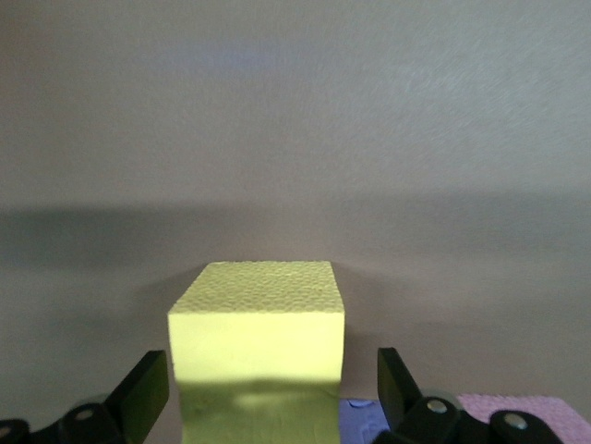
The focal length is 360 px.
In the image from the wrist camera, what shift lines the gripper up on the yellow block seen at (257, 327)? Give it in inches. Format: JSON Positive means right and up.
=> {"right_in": -0.1, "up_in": 1.2}
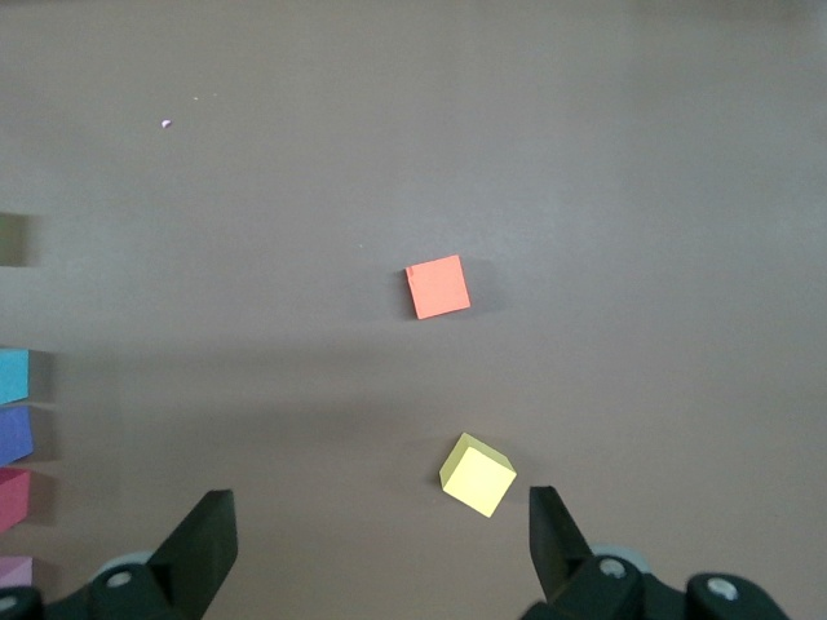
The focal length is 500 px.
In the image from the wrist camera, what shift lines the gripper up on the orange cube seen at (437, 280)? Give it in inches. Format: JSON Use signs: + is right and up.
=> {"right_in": 1.5, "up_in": 1.9}
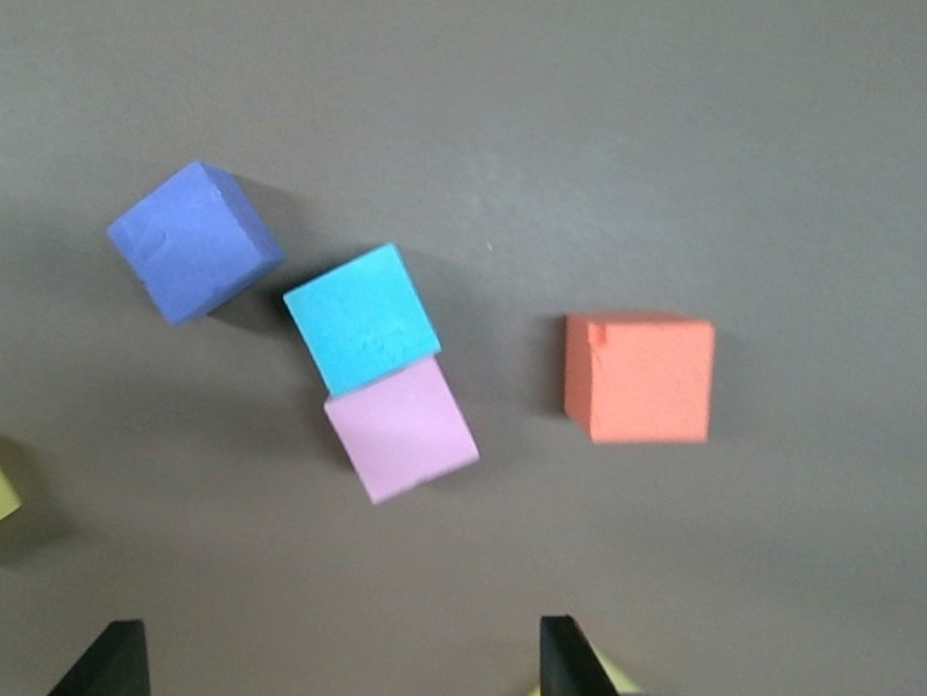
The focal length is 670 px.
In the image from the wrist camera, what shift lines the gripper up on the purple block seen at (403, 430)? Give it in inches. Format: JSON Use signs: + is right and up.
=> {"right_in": 0.8, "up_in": 0.5}
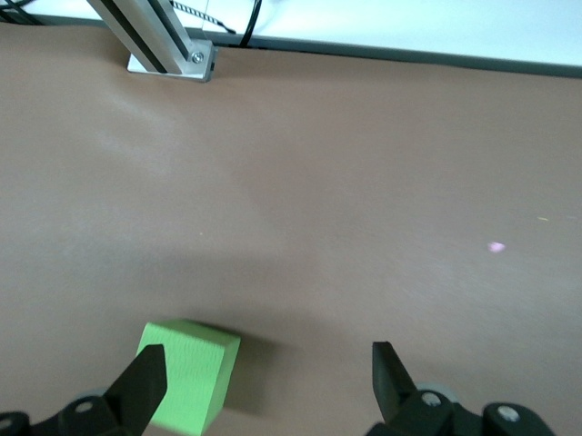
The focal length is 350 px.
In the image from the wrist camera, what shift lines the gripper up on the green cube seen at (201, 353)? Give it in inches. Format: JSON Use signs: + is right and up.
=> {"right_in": -2.0, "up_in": -1.6}
